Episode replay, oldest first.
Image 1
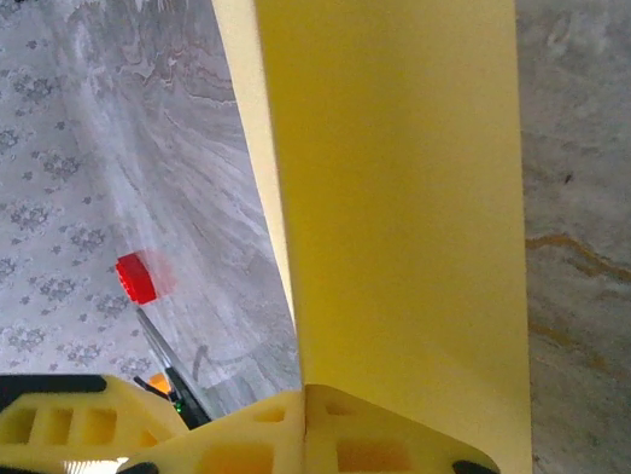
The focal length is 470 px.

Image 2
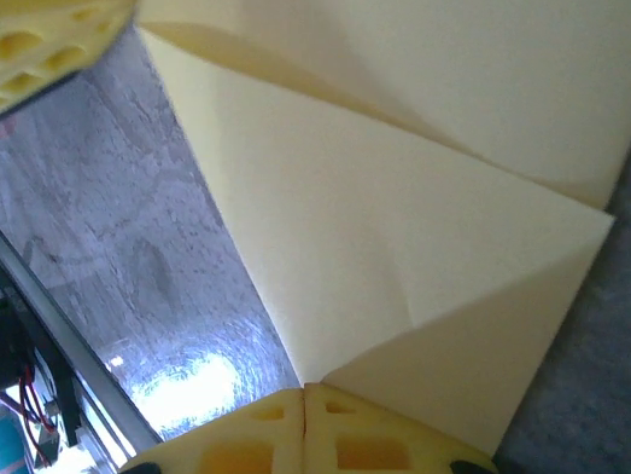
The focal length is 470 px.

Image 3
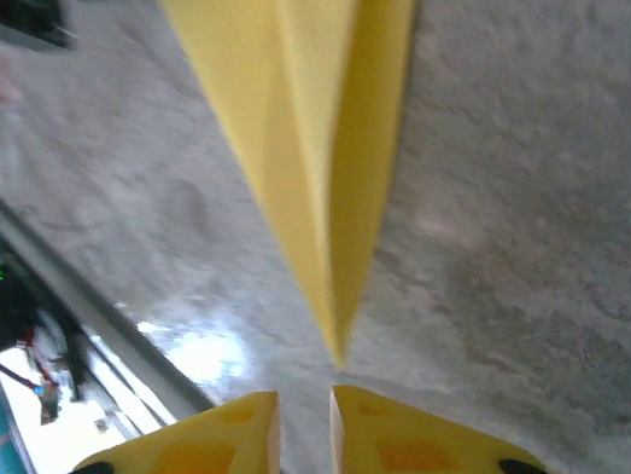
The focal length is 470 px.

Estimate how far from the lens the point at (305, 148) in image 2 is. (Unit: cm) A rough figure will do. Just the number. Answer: 8
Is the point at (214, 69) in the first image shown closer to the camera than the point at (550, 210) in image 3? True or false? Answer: false
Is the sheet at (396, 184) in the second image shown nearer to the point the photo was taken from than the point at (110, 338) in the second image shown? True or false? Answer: true
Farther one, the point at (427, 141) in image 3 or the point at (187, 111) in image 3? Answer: point at (187, 111) in image 3
